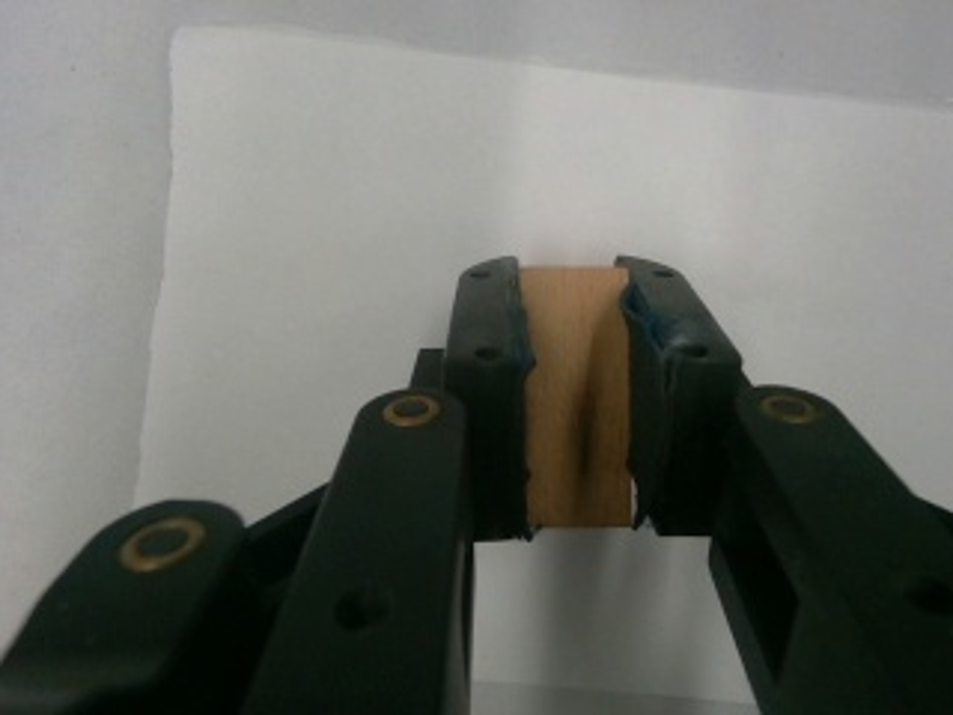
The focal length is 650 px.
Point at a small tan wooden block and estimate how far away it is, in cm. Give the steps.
Pixel: (579, 409)
Opposite edges: (574, 265), (580, 524)
Apparent size = sqrt((580 - 574)^2 + (524 - 265)^2) = 259 px
True size ≈ 3.8 cm
Depth = focal length * true size / apparent size = 650 * 3.8 / 259 = 9.5 cm
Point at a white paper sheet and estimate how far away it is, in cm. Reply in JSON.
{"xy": [349, 210], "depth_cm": 10.8}
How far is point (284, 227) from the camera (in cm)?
10.8
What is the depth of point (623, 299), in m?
0.093
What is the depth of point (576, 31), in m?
0.110
